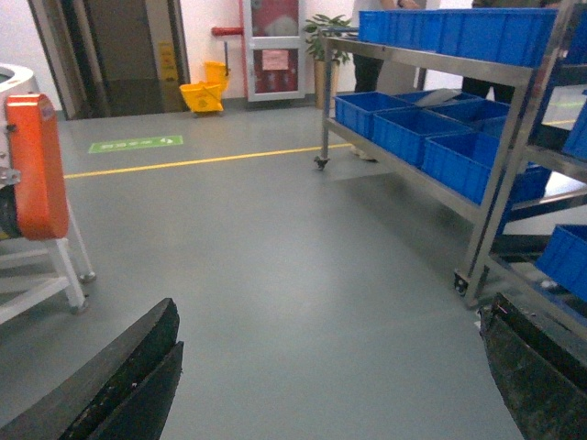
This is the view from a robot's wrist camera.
the spot at (17, 305) depth (m) = 1.25
the spot at (515, 16) depth (m) = 1.15
the spot at (538, 113) depth (m) = 1.09
the spot at (28, 88) depth (m) = 1.24
